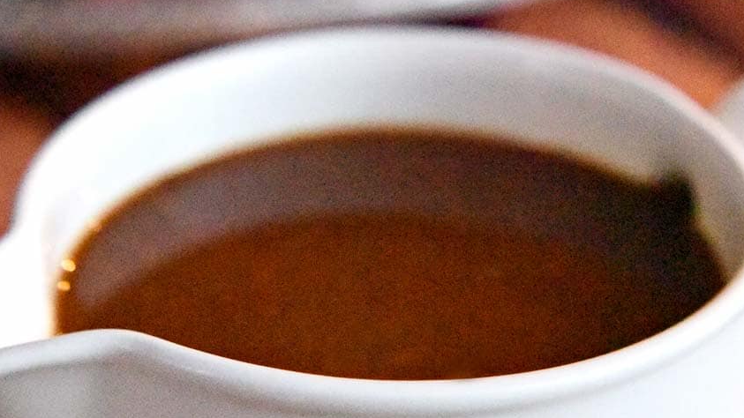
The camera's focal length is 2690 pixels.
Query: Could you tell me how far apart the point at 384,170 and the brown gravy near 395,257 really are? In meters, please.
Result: 0.020 m.
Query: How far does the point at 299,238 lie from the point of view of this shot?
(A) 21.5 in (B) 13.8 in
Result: B
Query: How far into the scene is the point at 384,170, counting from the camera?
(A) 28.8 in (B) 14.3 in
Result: B
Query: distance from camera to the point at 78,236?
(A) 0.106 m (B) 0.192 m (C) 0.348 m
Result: C
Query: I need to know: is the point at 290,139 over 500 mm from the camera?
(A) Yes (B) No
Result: B
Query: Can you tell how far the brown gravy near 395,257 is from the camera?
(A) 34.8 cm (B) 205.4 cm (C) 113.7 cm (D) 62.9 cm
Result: A
